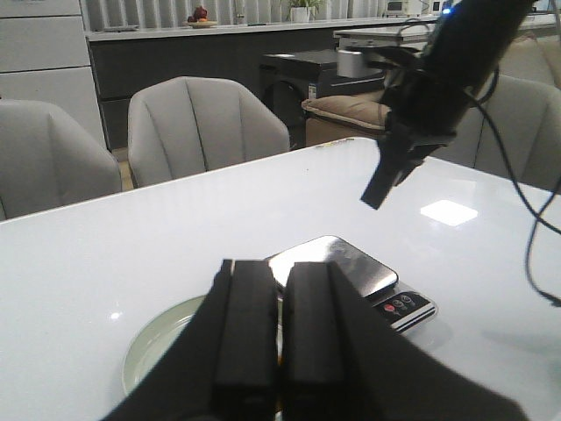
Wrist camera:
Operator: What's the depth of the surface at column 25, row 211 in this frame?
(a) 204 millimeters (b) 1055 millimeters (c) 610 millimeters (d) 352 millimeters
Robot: (b)
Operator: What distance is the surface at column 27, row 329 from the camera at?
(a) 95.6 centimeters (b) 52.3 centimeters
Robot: (b)
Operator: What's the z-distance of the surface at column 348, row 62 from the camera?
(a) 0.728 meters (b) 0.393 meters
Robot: (b)
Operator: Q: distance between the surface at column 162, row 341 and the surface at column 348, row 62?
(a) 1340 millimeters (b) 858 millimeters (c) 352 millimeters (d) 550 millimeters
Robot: (c)
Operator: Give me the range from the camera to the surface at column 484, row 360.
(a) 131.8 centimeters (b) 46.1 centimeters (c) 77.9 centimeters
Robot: (b)
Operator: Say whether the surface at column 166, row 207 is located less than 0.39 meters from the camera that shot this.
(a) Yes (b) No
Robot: (b)
